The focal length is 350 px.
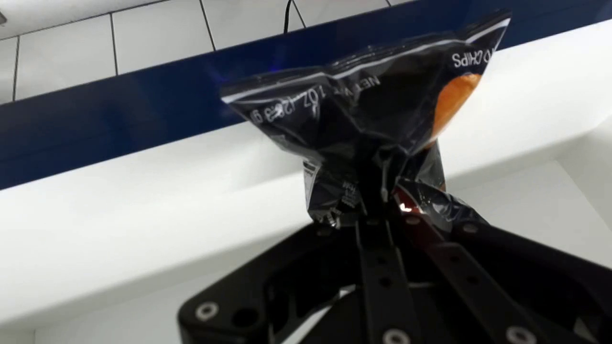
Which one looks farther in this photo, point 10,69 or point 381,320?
point 10,69

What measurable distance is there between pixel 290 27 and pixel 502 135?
53.3 cm

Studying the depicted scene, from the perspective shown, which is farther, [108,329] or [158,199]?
[108,329]

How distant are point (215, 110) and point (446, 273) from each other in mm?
192

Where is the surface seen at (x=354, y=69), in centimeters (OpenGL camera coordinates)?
(1.6, 3.5, -12.5)

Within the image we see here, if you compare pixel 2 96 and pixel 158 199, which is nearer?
pixel 158 199

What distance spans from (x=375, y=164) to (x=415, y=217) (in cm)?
2.5

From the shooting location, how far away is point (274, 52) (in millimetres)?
265

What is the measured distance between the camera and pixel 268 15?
2.602ft

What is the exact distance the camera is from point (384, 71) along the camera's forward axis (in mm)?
125

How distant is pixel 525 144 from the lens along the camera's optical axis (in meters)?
0.451

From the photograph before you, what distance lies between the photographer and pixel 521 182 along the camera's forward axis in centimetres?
54.2

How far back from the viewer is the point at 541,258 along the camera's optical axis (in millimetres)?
101

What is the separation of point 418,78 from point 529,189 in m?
0.511

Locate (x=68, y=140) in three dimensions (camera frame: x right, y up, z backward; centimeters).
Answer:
(-16.0, 1.9, -23.2)

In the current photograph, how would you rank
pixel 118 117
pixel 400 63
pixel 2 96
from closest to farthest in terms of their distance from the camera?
pixel 400 63 < pixel 118 117 < pixel 2 96

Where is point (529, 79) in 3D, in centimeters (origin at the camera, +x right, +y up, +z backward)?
(19.6, 7.9, -31.0)

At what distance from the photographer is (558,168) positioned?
0.548 meters

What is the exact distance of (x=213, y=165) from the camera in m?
0.267

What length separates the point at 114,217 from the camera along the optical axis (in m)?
0.289

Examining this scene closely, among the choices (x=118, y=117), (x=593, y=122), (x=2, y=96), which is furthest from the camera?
(x=2, y=96)

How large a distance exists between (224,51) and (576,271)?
249 millimetres

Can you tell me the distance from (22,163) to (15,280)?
0.187 m
